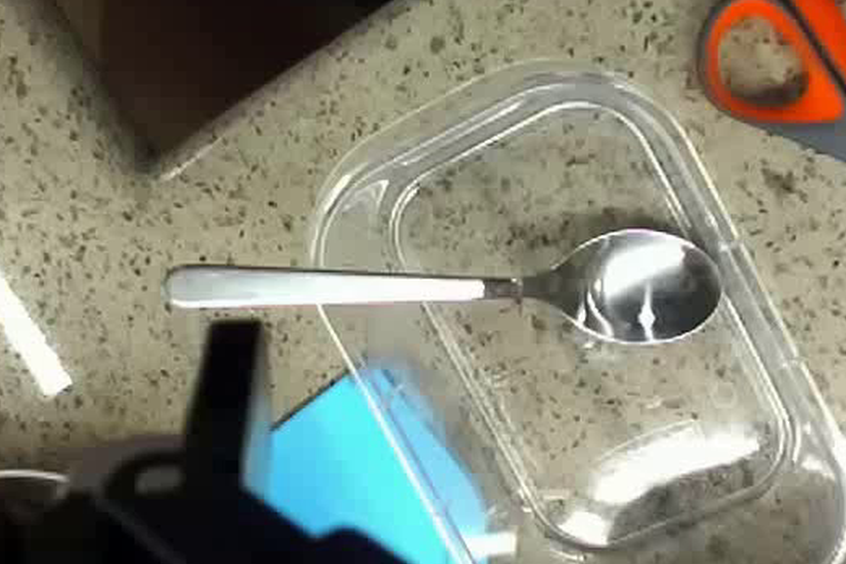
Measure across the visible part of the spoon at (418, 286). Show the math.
Real size ≈ 18.0 cm
Edge pixels: (166, 286), (718, 286)
Apparent size = 718 - 166 = 552 px
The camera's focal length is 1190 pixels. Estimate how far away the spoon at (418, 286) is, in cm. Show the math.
Distance = focal length * real size / apparent size = 1190 * 18.0 / 552 = 38.8 cm
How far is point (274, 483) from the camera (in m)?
0.464
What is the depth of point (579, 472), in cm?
43.6
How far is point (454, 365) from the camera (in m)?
0.437
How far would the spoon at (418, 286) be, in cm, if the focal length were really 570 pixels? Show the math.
Distance = focal length * real size / apparent size = 570 * 18.0 / 552 = 18.6 cm
